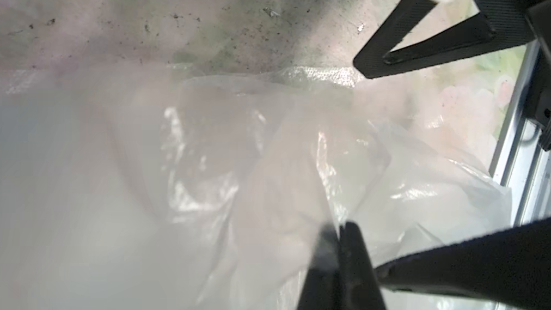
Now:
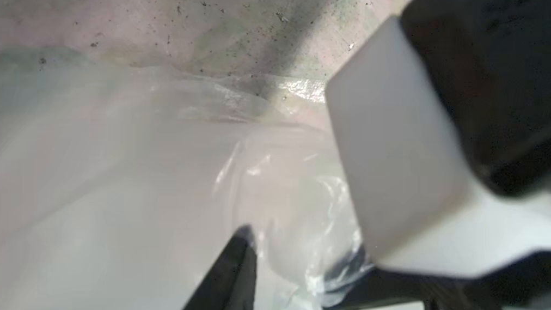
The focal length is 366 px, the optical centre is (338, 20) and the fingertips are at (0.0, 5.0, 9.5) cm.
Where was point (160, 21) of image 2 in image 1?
[128, 45]
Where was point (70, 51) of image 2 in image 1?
[34, 97]
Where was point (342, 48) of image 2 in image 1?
[350, 33]
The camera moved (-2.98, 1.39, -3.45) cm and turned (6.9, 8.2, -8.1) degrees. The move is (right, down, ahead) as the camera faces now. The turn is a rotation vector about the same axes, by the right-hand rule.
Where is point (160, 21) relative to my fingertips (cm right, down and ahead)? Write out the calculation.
Match in image 1: (128, 45)
Lens distortion: small
Corrected for the turn = (128, 45) rotated by (-6.9, -8.2, 8.1) degrees = (44, 57)
Shift in x = 44 - 160 = -116 px
Pixels from centre = 44 - 338 = -294 px
Depth = (focal length · move right - pixels from centre · move ahead) / shift = (366 · (-2.98) - (-294) · (-3.45)) / (-116) = (-1090.68 - 1014.3) / (-116) = -2104.98 / (-116) = 18.1 cm
Right of the camera = (x - centre x) · depth / focal length = (160 - 338) · 18.1 / 366 = -8.8 cm
Down from the camera = (y - centre y) · depth / focal length = (21 - 20) · 18.1 / 366 = 0.0 cm
From the fingertips = (right, down, depth) - fingertips = (-8.8, 0.0, 18.1) - (0.0, 5.0, 9.5) = (-8.8, -5.0, 8.6) cm
Is that point where the fingertips would close? no
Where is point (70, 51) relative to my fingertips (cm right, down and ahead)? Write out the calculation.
Match in image 1: (34, 97)
Lens distortion: small
Corrected for the turn = (34, 97) rotated by (-6.9, -8.2, 8.1) degrees = (-92, 103)
Shift in x = -92 - 70 = -162 px
Pixels from centre = -92 - 338 = -430 px
Depth = (focal length · move right - pixels from centre · move ahead) / shift = (366 · (-2.98) - (-430) · (-3.45)) / (-162) = (-1090.68 - 1483.5) / (-162) = -2574.18 / (-162) = 15.9 cm
Right of the camera ≈ -11.6 cm
Down from the camera ≈ 1.2 cm
From the fingertips = (right, down, depth) - fingertips = (-11.6, 1.2, 15.9) - (0.0, 5.0, 9.5) = (-11.6, -3.8, 6.4) cm
Is that point where the fingertips would close? no
